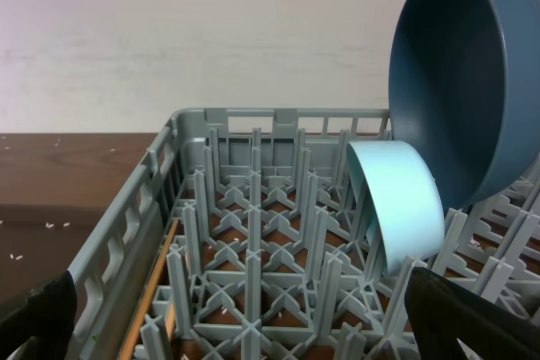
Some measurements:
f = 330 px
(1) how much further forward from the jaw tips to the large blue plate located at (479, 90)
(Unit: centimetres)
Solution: 22.3 centimetres
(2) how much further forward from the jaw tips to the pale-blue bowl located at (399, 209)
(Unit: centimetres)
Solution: 12.5 centimetres
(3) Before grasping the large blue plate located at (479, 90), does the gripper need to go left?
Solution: No
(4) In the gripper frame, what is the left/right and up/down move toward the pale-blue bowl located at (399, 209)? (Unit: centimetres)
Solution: Right 11.0 centimetres; down 4.2 centimetres
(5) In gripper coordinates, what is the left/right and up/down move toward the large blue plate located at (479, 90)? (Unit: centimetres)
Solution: Right 21.1 centimetres; up 2.3 centimetres
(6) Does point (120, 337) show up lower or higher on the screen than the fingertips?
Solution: Lower
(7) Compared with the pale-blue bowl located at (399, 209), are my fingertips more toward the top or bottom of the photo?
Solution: Bottom
